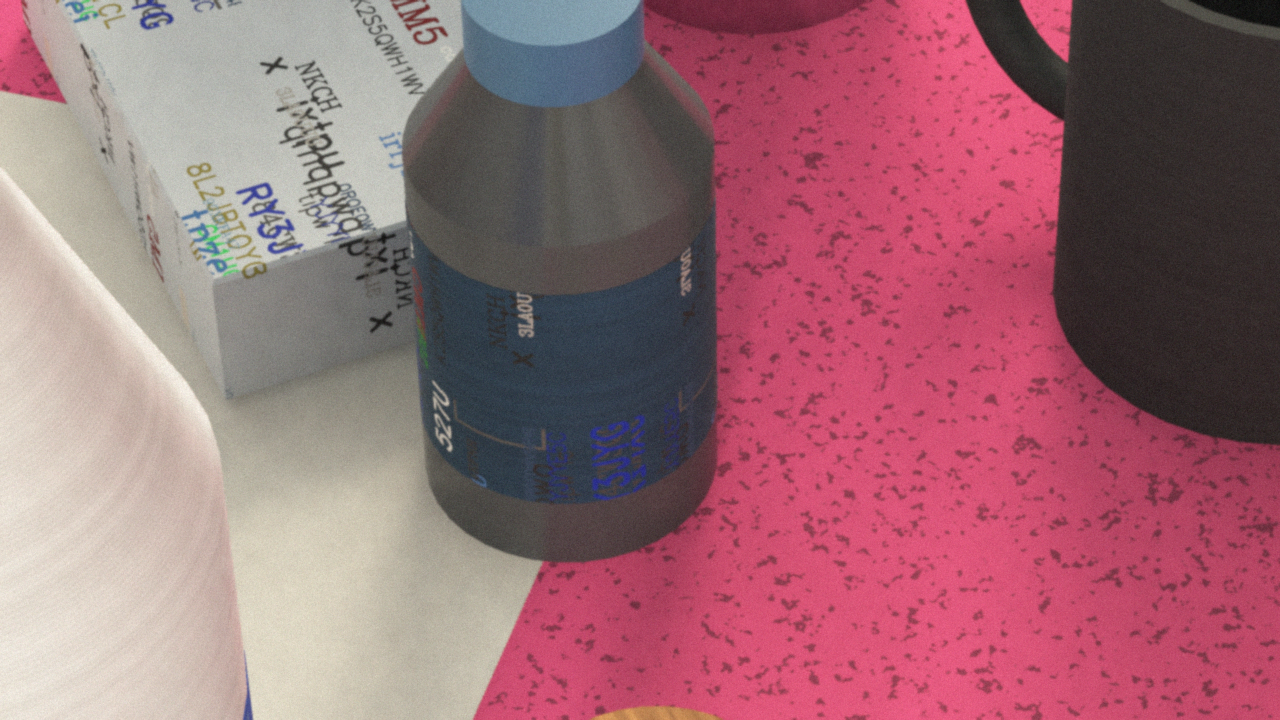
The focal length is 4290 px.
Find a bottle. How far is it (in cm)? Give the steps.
Pixel: (563, 281)
Endpoints: (411, 282), (715, 279)
Size in pixels = sqrt((715 - 411)^2 + (282 - 279)^2) = 304 px
True size: about 5.2 cm
Depth = focal length * true size / size in pixels = 4290 * 5.2 / 304 = 73.4 cm
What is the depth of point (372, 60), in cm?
81.1
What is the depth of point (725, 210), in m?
0.824
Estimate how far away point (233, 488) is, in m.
0.772
